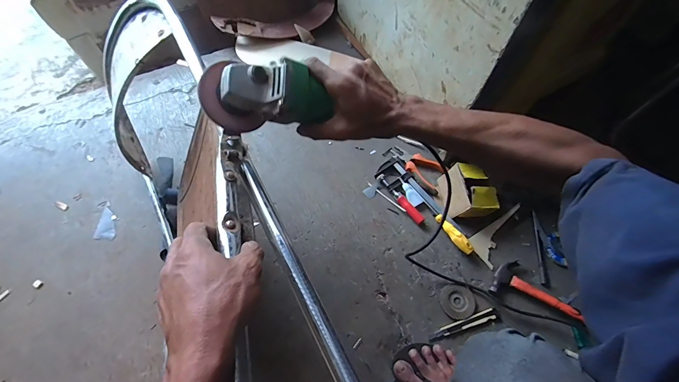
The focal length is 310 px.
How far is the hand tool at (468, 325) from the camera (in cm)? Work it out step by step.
Opposite edges: (429, 337), (498, 313)
True size across the view: about 15.3 cm
Size in the image = sqrt((498 - 429)^2 + (337 - 313)^2) = 73 px
Distance from the camera = focal length * true size / size in the image = 310 * 15.3 / 73 = 65.0 cm
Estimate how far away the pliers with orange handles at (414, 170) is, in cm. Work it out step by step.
Opposite edges: (396, 155), (435, 195)
True size across the view: about 14.6 cm
Size in the image = sqrt((435 - 396)^2 + (195 - 155)^2) = 56 px
Distance from the camera = focal length * true size / size in the image = 310 * 14.6 / 56 = 80.8 cm
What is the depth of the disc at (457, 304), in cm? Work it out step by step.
Opposite edges: (439, 301), (476, 301)
True size across the view: about 8.0 cm
Size in the image = 476 - 439 = 37 px
Distance from the camera = focal length * true size / size in the image = 310 * 8.0 / 37 = 67.0 cm
